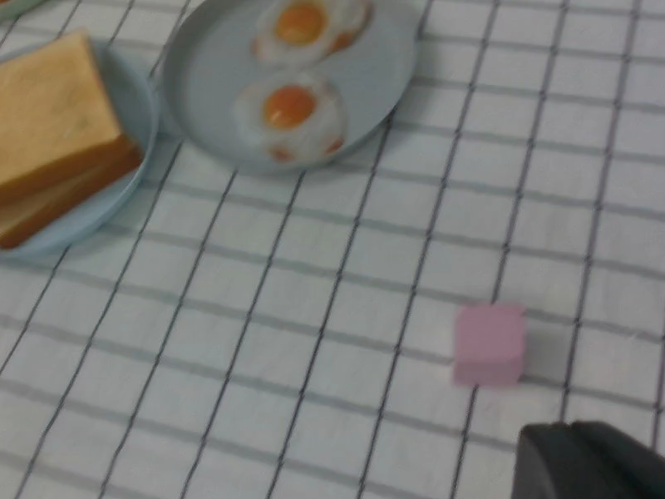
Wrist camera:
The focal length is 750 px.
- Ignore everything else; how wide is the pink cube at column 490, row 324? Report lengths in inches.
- Roughly 1.4 in.
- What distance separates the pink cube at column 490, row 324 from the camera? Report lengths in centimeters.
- Approximately 41.1 cm.
